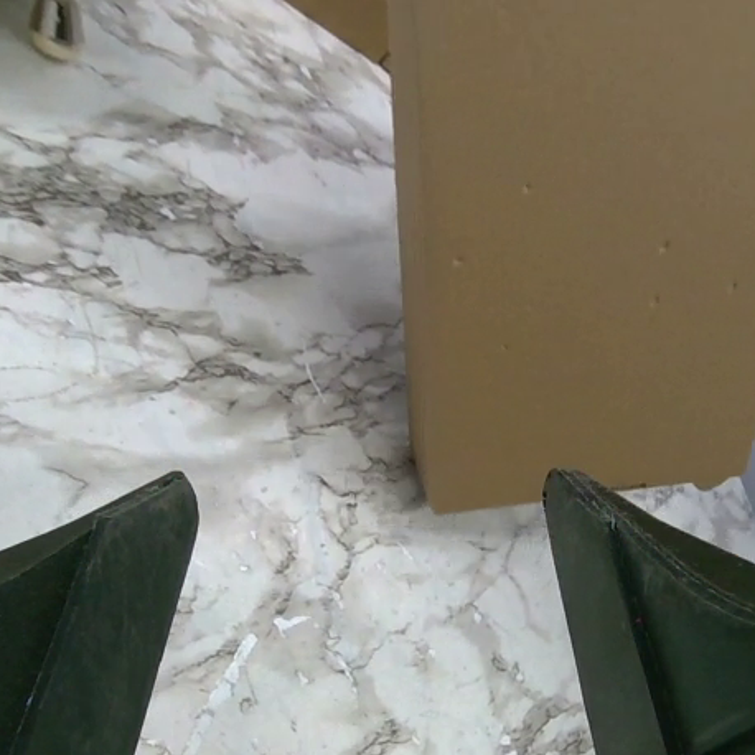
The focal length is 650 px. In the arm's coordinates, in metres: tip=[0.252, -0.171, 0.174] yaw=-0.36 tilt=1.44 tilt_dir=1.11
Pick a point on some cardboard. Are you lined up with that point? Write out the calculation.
Cardboard: at (610, 164)
Where the gripper would land if lowered vertically: (121, 612)
Gap right in the picture ≈ 0.095 m
Gap up in the picture ≈ 0.156 m
Picture right, in the arm's axes = (cos(yaw), sin(yaw)) = (cos(-0.36), sin(-0.36)) = (0.936, -0.352)
Picture up, in the arm's axes = (-sin(yaw), cos(yaw)) = (0.352, 0.936)
Move = gap right × picture right + gap up × picture up = 0.095 × (0.936, -0.352) + 0.156 × (0.352, 0.936) = (0.144, 0.113) m
Goal = tip + move = (0.252, -0.171) + (0.144, 0.113) = (0.396, -0.058) m
Distance to move = √(0.144² + 0.113²) = 0.183 m
Lined up (within 0.02 m)? 0.183 ≥ 0.02, so no
